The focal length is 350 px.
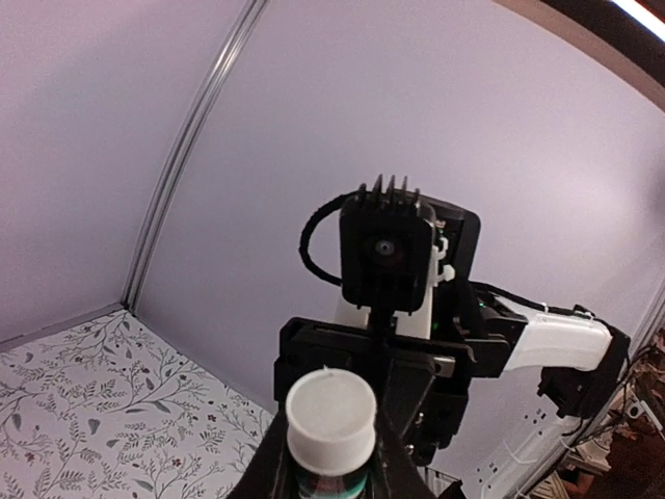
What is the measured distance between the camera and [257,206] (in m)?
0.669

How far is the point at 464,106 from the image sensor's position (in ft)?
1.895

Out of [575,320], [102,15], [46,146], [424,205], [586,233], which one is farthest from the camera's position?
[586,233]

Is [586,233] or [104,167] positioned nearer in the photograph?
[104,167]

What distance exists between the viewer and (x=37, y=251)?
0.438 m

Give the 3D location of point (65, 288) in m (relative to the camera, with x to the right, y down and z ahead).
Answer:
(-0.495, 0.082, 0.536)

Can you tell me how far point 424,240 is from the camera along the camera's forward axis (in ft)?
0.418

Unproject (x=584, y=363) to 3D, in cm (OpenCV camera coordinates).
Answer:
(29.0, 13.5, 31.6)

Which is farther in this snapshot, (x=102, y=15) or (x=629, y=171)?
(x=629, y=171)

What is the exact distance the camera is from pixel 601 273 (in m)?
0.546

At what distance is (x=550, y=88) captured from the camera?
21.20 inches

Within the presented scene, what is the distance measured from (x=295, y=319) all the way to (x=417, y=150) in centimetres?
49.7

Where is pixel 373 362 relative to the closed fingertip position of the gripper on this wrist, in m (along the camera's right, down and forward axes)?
(0.020, 0.002, 0.062)

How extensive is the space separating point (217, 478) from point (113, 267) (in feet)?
1.566

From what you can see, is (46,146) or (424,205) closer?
(424,205)

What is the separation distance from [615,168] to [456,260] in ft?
1.869

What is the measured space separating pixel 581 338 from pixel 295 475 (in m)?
0.363

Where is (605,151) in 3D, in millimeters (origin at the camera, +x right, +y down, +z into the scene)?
(531, -180, 525)

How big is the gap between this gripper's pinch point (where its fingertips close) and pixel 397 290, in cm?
6.4

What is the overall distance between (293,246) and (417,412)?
0.542 meters

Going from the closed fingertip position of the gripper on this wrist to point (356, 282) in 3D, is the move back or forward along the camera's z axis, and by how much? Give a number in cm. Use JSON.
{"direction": "forward", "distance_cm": 5.1}

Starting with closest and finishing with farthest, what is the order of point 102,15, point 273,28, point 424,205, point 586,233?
point 424,205
point 102,15
point 586,233
point 273,28

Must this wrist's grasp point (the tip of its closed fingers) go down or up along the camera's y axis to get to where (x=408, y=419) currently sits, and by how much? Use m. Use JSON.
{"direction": "down", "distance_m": 0.018}

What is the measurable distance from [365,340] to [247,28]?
0.712m

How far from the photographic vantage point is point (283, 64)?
0.637m

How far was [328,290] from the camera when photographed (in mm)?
654

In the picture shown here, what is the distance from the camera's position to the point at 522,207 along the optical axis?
57.2 centimetres
